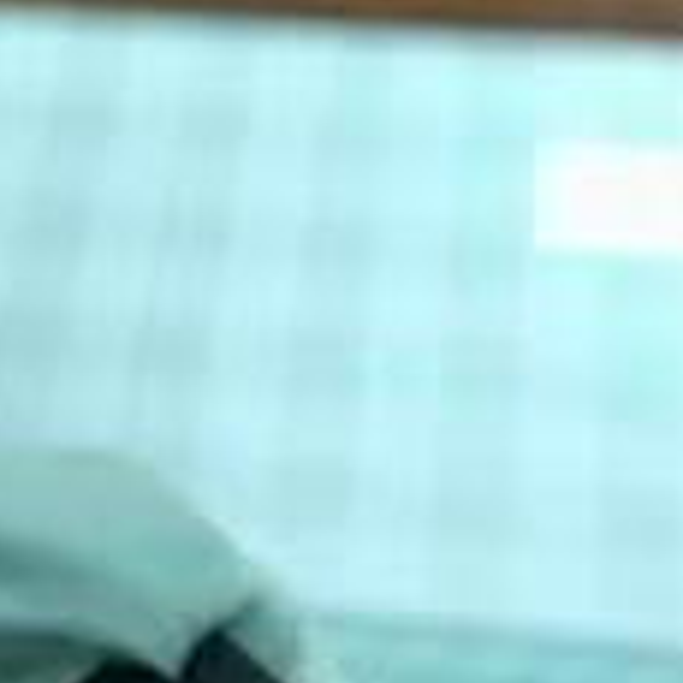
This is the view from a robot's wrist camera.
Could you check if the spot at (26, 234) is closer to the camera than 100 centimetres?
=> yep
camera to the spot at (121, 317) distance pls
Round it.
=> 71 centimetres
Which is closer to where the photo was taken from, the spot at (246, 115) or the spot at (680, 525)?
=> the spot at (680, 525)
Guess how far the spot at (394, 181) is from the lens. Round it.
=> 75 centimetres
